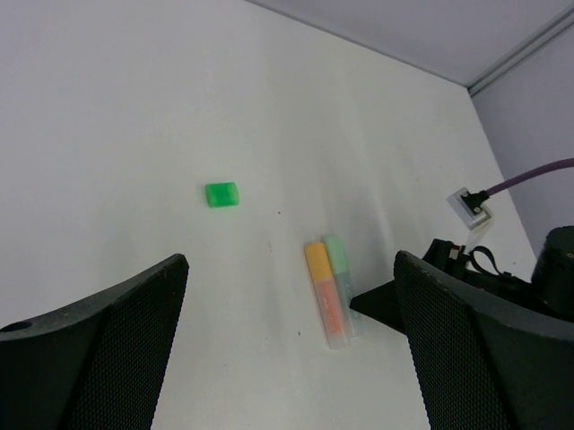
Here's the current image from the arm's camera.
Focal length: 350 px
Between the green cap located at (x=221, y=193) and pixel (x=450, y=234), which is at greater depth? Answer: Pixel (x=450, y=234)
Could you tell me how far apart the green cap located at (x=221, y=193) and the mint pen located at (x=339, y=278) really are? Answer: 163 millimetres
Distance, the orange pen located at (x=323, y=294) to pixel (x=25, y=234)? Answer: 281 millimetres
Pixel (x=494, y=116) and pixel (x=450, y=234): distance? Answer: 440 millimetres
Quick one: depth of the orange pen located at (x=323, y=294)? Answer: 389 millimetres
Tell me by how much pixel (x=437, y=71) is farther from the camera than pixel (x=111, y=362). Answer: 718 millimetres
Say which is nearer to the lens: pixel (x=25, y=234) or the mint pen located at (x=339, y=278). Answer: Pixel (x=25, y=234)
Which is the more faraway one, pixel (x=439, y=115) or pixel (x=494, y=116)? Answer: Pixel (x=494, y=116)
